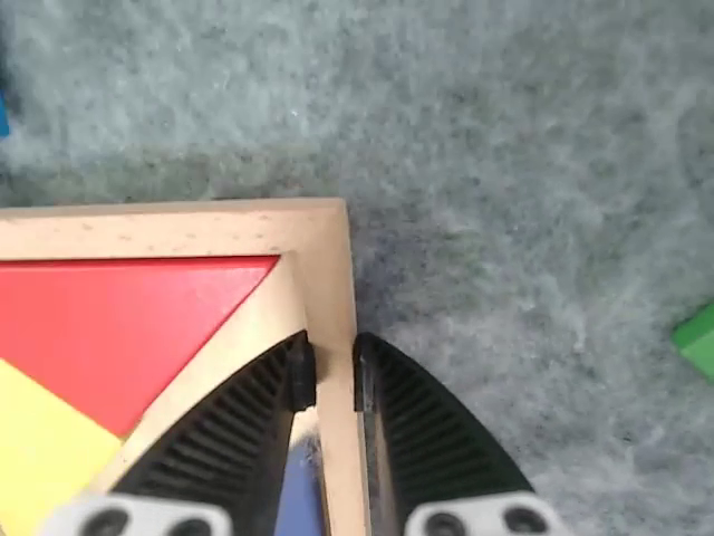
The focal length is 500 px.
Which is farther out, pixel x=391, y=443 or pixel x=142, y=430? -> Pixel x=142, y=430.
Which is farther out, pixel x=85, y=356 or pixel x=270, y=218? -> Pixel x=85, y=356.
How far does the camera sit from pixel x=229, y=50? -> 111 mm.
Determine the distance from pixel x=85, y=356 to pixel x=270, y=218. -> 65 mm.
Measure how far pixel x=142, y=430 and pixel x=397, y=370 are from each other. -> 79 mm.
How far from the camera would you say pixel x=397, y=370 is? -> 111 mm.
Is pixel x=336, y=229 at less than 44 mm from the camera? -> No.
